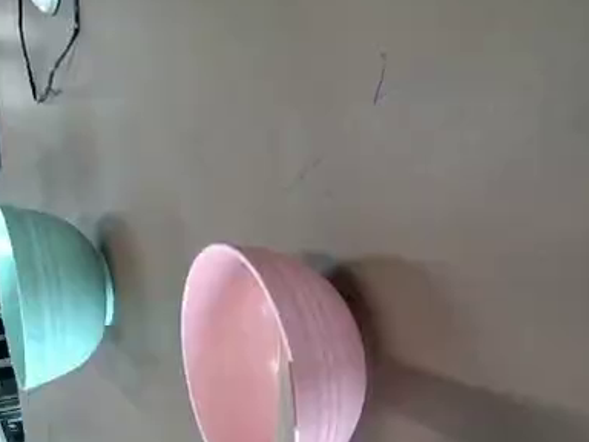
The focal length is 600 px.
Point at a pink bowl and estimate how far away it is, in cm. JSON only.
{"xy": [252, 300], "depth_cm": 31.4}
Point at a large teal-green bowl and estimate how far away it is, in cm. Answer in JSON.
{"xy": [54, 277], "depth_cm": 57.1}
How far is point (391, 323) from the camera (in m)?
0.261
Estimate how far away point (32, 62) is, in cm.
85.6
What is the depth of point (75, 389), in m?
0.922
